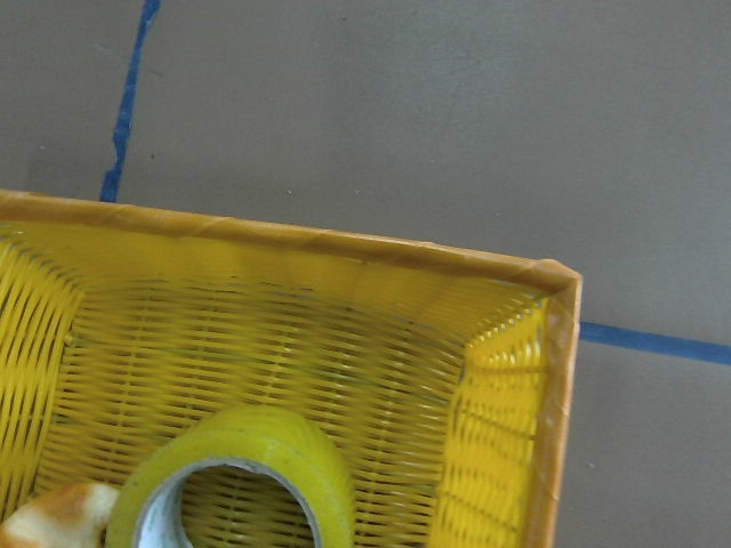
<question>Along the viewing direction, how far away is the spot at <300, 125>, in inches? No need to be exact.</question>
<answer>12 inches</answer>
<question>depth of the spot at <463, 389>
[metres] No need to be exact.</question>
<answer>0.28 metres</answer>
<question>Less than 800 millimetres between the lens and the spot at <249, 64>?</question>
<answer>yes</answer>
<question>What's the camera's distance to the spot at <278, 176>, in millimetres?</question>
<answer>305 millimetres</answer>
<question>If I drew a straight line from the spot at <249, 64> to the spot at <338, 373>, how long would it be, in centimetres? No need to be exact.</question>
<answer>19 centimetres</answer>
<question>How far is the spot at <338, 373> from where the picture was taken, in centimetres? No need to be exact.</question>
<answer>28 centimetres</answer>
